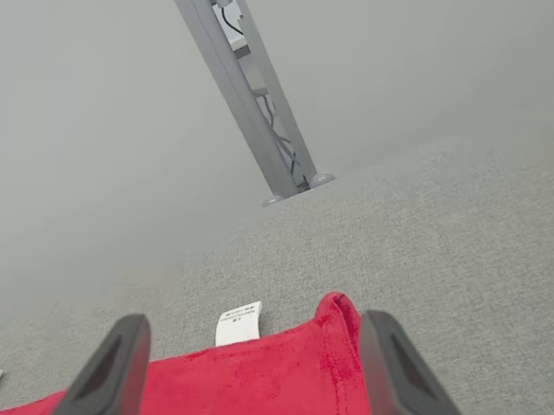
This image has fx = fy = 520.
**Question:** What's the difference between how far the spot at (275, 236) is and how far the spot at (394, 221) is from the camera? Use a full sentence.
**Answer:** The depth gap between the spot at (394, 221) and the farther spot at (275, 236) is 54 millimeters.

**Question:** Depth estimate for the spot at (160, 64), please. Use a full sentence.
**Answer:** From where the picture was taken, the spot at (160, 64) is about 665 millimeters away.

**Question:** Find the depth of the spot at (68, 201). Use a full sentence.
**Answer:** Seen from the camera, the spot at (68, 201) lies at a depth of 754 millimeters.

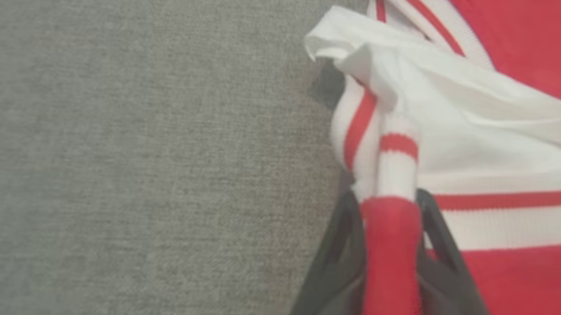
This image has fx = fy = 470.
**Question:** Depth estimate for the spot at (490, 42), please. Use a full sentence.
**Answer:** From where the picture was taken, the spot at (490, 42) is about 159 millimeters away.

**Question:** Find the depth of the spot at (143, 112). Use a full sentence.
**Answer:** Seen from the camera, the spot at (143, 112) lies at a depth of 158 millimeters.

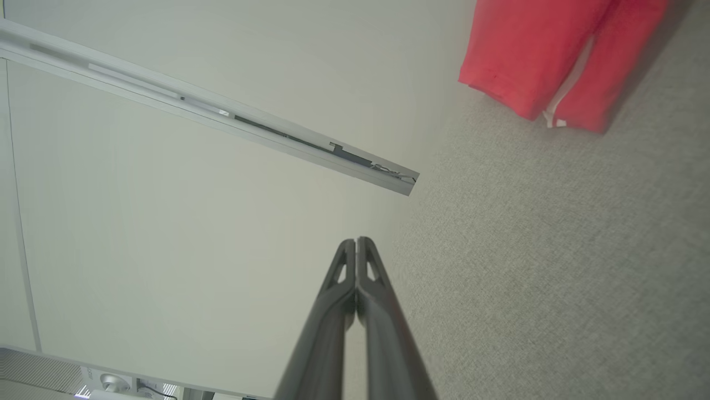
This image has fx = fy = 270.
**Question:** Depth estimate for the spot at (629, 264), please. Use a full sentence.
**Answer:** From where the picture was taken, the spot at (629, 264) is about 127 millimeters away.

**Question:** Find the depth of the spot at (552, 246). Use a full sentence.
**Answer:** Seen from the camera, the spot at (552, 246) lies at a depth of 168 millimeters.

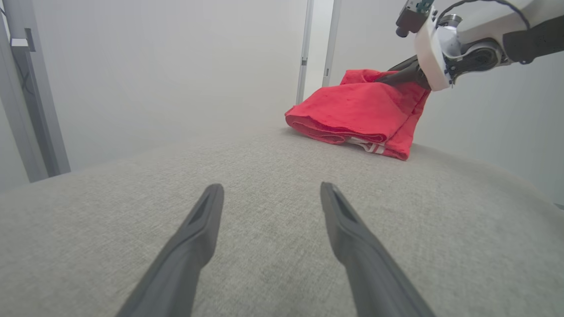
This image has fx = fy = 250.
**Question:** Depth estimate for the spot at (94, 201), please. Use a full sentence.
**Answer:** From where the picture was taken, the spot at (94, 201) is about 172 millimeters away.

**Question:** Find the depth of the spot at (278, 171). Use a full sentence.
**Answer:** Seen from the camera, the spot at (278, 171) lies at a depth of 243 millimeters.

